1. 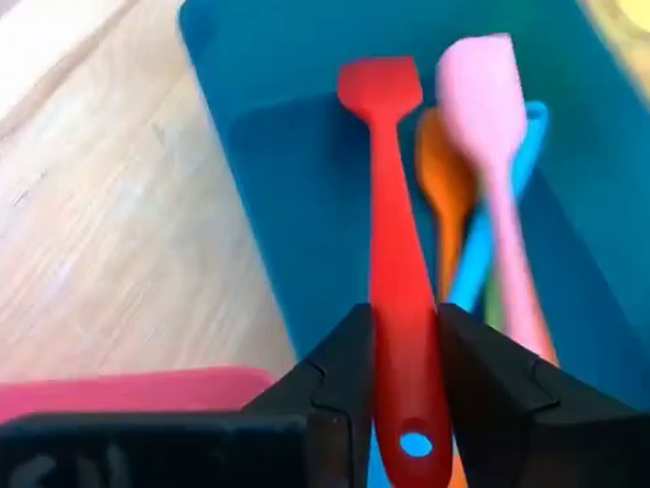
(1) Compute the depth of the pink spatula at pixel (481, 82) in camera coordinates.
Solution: 0.199 m.
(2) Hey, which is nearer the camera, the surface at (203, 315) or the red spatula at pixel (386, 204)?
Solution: The red spatula at pixel (386, 204).
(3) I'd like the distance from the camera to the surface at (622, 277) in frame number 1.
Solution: 0.218 m.
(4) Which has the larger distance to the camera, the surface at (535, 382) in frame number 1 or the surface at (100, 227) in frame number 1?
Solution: The surface at (100, 227) in frame number 1.
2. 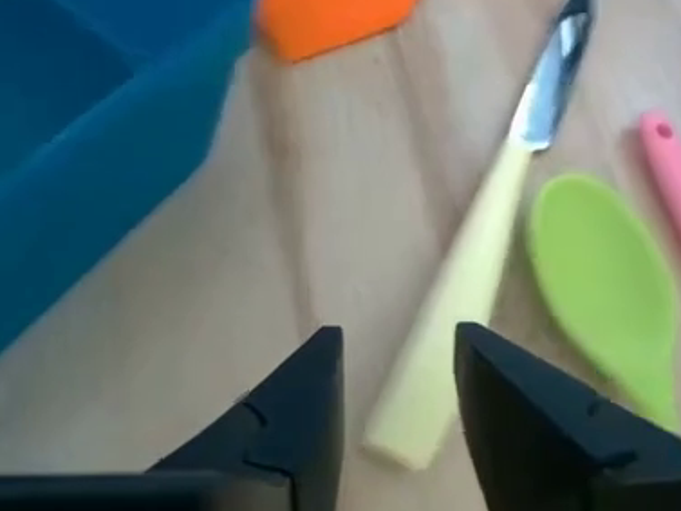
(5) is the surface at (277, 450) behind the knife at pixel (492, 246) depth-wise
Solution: Nope.
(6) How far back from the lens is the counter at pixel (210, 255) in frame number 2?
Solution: 0.156 m.
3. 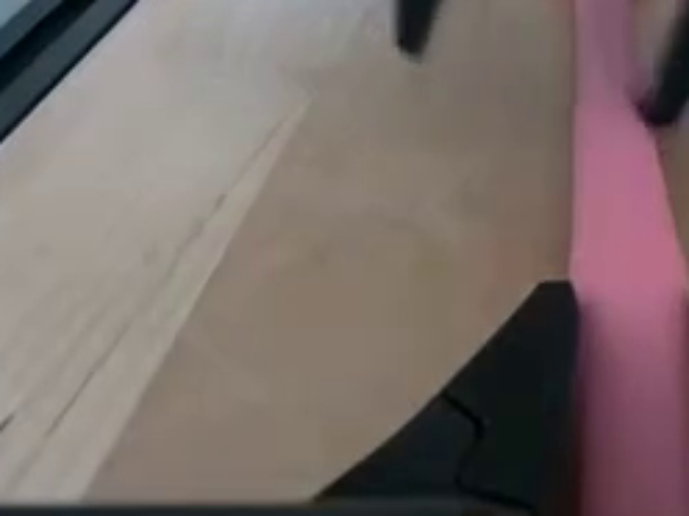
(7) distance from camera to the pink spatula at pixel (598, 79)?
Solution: 0.122 m.
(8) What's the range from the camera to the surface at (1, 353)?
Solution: 0.104 m.
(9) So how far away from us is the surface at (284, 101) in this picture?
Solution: 0.128 m.
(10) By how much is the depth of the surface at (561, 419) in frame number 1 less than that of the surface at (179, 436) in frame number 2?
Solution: 0.085 m.
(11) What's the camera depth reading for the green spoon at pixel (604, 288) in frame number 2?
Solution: 0.163 m.
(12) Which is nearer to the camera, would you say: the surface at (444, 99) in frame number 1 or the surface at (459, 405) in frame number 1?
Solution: The surface at (459, 405) in frame number 1.
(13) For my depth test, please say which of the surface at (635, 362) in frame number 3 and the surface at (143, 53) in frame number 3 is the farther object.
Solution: The surface at (143, 53) in frame number 3.
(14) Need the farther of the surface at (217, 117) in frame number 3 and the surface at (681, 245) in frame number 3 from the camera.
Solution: The surface at (217, 117) in frame number 3.
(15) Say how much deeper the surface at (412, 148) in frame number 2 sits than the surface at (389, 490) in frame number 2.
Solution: 0.041 m.
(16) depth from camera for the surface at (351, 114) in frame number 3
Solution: 0.125 m.
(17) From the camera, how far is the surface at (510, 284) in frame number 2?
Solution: 0.172 m.
